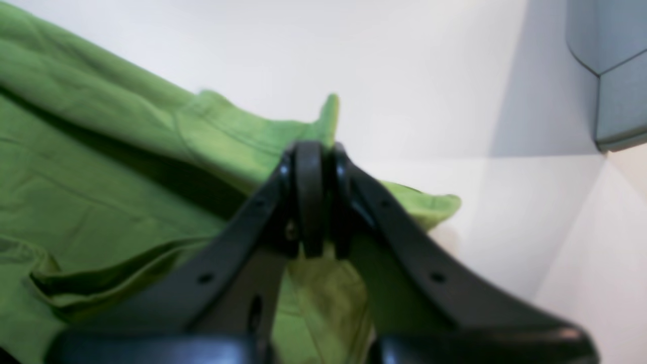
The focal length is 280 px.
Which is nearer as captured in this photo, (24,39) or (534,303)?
(24,39)

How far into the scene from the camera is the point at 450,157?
25.3cm

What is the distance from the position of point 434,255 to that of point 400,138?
19.4 cm

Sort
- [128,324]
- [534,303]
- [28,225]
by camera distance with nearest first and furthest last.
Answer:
[128,324]
[28,225]
[534,303]

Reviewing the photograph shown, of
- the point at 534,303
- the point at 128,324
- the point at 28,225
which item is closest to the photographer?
the point at 128,324

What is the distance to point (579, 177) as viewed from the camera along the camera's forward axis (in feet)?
0.958

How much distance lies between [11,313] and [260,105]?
19.1cm

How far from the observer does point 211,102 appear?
0.612ft

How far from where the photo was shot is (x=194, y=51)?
212 millimetres

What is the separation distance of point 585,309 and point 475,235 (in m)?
0.139

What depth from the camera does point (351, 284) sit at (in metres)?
0.192

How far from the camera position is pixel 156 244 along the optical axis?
17.1cm

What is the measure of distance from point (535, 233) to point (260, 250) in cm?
29.2

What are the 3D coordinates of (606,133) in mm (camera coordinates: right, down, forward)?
(312, -54, 302)

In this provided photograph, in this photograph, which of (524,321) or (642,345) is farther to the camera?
(642,345)

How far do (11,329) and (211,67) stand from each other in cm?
19.8

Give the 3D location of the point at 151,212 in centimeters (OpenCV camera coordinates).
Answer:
(-10.9, 1.9, 17.5)

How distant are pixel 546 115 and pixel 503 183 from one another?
0.344 feet

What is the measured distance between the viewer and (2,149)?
0.164 meters

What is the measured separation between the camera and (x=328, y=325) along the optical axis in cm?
18.5

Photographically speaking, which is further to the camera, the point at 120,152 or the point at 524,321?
the point at 120,152

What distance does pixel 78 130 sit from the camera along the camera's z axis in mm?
172

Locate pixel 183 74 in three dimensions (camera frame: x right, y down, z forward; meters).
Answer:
(-0.106, -0.081, 0.207)
